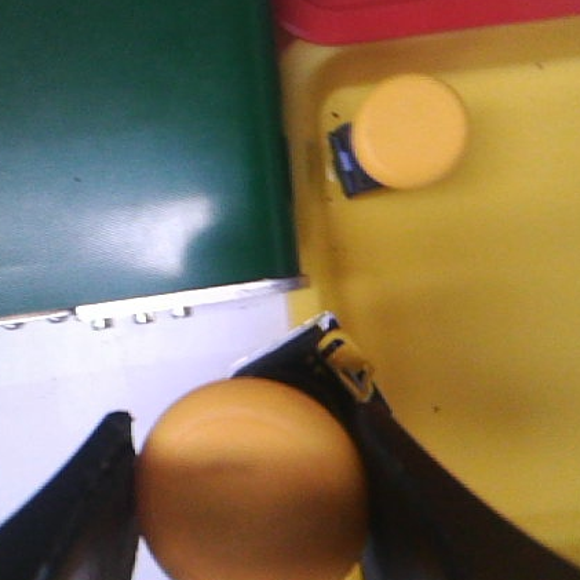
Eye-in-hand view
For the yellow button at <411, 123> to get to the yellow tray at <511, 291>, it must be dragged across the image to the right.
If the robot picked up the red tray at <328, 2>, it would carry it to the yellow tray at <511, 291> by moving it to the right in the frame.
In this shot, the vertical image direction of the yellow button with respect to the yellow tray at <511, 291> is up.
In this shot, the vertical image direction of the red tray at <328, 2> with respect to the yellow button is up.
